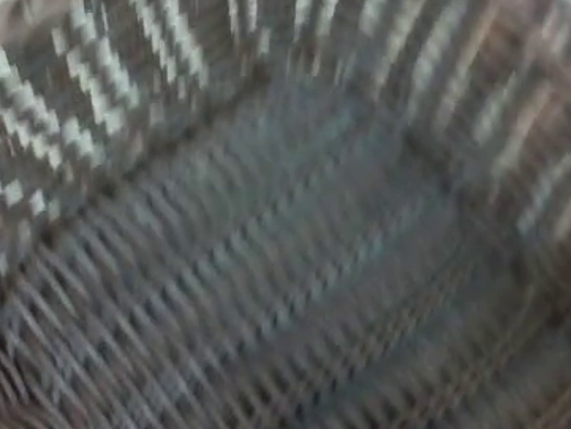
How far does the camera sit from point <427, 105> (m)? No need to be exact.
0.27
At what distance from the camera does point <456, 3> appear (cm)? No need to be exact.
25
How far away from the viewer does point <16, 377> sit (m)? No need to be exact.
0.26
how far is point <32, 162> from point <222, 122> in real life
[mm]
55
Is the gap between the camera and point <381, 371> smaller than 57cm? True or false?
true
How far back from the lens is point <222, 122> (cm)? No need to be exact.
28
